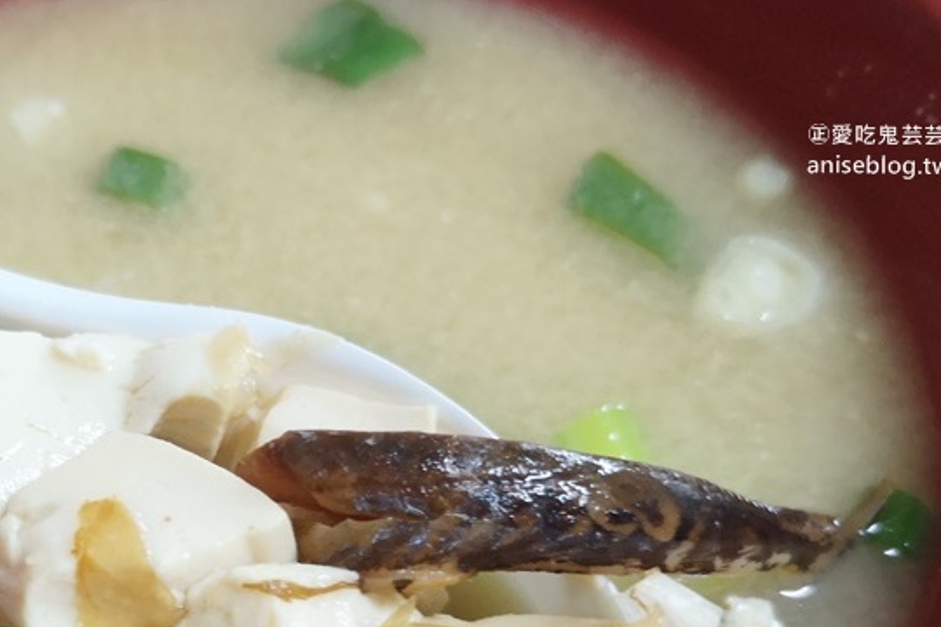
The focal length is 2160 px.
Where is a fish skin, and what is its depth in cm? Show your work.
Location: (520, 509)
Edge pixels: (237, 472), (846, 540)
Span in pixels = sqrt((846 - 237)**2 + (540 - 472)**2) = 613 px
Actual span ~ 4.8 cm
Distance = focal length * actual span / span in pixels = 2160 * 4.8 / 613 = 16.9 cm
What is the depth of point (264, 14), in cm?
24.1
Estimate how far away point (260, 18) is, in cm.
24.0
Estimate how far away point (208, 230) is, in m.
0.224
